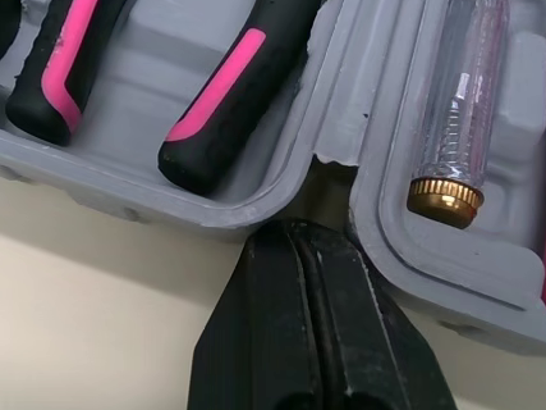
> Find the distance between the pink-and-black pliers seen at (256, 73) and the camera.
Approximately 9.2 cm.
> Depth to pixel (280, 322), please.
Approximately 6.5 cm.
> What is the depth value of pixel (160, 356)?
Approximately 9.1 cm.
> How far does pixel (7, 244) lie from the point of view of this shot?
Approximately 9.4 cm.
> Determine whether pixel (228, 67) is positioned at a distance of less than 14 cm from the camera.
Yep.
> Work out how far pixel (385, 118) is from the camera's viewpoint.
Approximately 9.1 cm.
